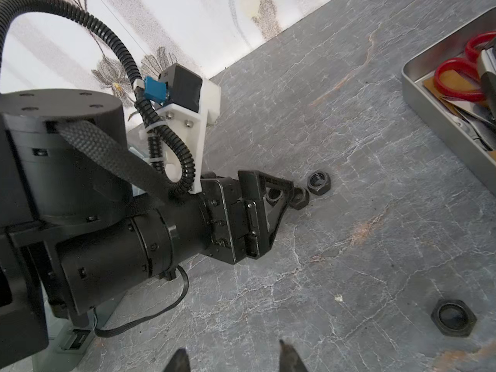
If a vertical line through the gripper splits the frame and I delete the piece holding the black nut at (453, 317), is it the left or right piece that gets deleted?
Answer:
Right.
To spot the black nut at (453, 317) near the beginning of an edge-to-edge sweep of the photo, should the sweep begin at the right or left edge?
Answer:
Right.
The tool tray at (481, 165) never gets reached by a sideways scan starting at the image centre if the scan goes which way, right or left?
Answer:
Left.
